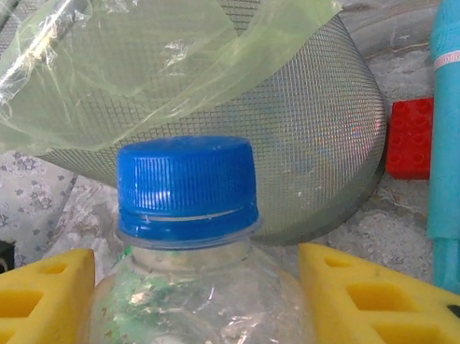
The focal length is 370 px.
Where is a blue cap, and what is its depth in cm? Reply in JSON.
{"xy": [186, 185], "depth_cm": 7.3}
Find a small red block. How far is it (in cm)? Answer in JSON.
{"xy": [411, 137], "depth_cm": 28.4}
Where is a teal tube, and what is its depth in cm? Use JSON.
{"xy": [459, 119], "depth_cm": 25.3}
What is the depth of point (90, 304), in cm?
8.4
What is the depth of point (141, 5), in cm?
12.9
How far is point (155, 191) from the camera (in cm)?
7.5
